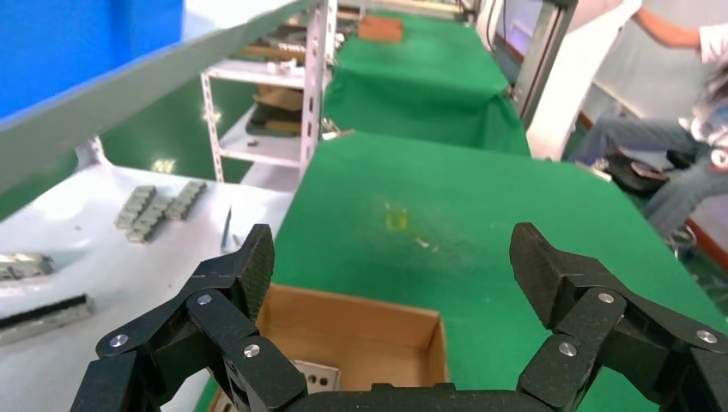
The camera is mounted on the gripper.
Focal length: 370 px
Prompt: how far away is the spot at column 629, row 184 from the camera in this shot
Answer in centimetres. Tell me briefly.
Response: The range from the camera to the spot at column 629, row 184 is 170.5 centimetres.

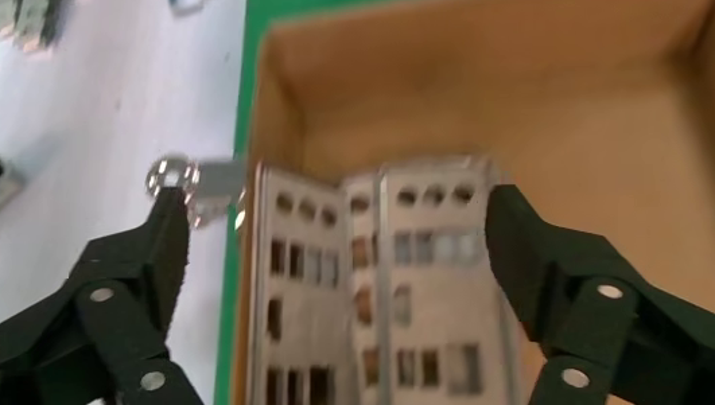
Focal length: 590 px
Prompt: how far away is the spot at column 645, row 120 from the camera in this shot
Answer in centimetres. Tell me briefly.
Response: The range from the camera to the spot at column 645, row 120 is 24.7 centimetres.

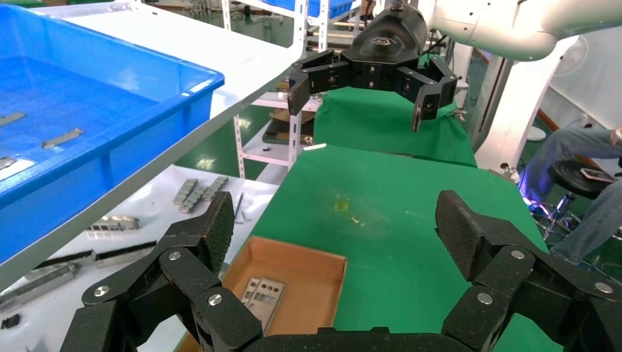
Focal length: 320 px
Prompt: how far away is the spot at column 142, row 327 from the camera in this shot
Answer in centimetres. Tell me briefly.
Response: The range from the camera to the spot at column 142, row 327 is 9.7 centimetres.

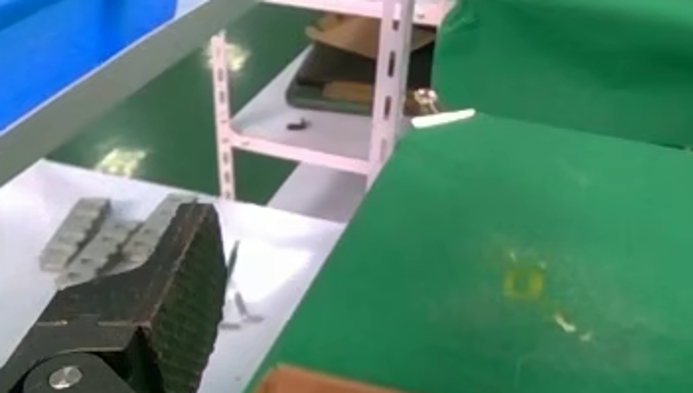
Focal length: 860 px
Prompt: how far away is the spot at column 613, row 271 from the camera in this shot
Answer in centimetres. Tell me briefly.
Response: The range from the camera to the spot at column 613, row 271 is 71.4 centimetres.

